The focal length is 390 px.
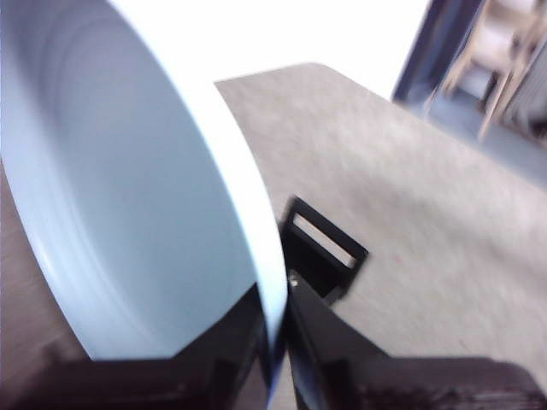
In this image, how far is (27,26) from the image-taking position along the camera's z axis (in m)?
0.167

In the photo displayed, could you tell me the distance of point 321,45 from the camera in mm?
1074

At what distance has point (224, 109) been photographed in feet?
0.325

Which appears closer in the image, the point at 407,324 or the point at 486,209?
the point at 407,324

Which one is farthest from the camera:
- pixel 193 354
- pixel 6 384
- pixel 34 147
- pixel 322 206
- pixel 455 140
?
pixel 455 140

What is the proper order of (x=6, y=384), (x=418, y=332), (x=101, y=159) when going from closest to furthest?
(x=101, y=159), (x=6, y=384), (x=418, y=332)

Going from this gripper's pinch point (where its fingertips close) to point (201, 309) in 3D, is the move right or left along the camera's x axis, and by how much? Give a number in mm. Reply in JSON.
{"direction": "left", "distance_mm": 36}

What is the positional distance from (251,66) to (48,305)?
69.5cm

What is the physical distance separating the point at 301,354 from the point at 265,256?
1.00 inches

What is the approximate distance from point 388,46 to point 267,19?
2.153 ft

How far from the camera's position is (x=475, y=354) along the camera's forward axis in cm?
47.8

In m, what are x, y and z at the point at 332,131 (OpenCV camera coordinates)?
(0.110, -0.156, 0.812)

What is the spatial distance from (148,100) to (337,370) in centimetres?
11.5

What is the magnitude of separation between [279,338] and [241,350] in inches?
1.25

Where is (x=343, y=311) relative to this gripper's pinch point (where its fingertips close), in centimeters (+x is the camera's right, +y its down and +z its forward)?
(7.6, 10.0, 35.4)

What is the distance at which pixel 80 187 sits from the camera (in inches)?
7.97

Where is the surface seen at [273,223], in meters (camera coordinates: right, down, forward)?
(-0.002, 0.005, 0.105)

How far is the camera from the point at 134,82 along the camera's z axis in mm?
140

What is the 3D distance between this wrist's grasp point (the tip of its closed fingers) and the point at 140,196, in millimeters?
86

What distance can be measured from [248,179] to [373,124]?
0.825m

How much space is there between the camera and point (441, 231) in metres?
0.640

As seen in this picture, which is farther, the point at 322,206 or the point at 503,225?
the point at 503,225

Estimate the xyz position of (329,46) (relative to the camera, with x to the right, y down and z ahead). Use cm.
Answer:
(14.0, -45.2, 110.4)

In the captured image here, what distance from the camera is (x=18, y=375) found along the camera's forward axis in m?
0.347

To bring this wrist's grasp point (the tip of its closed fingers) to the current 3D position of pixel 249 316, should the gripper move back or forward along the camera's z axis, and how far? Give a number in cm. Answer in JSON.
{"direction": "back", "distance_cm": 2.6}

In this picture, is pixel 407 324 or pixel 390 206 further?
pixel 390 206

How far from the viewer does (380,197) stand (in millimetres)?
672
